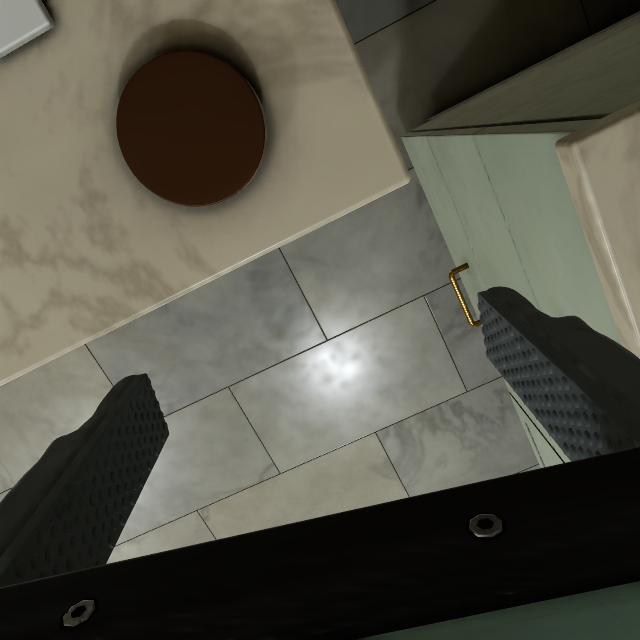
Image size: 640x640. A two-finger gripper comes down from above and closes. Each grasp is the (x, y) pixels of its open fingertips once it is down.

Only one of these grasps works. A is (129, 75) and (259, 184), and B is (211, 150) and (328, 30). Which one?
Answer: A

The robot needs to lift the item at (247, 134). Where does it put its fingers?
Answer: [[195, 43], [196, 212]]

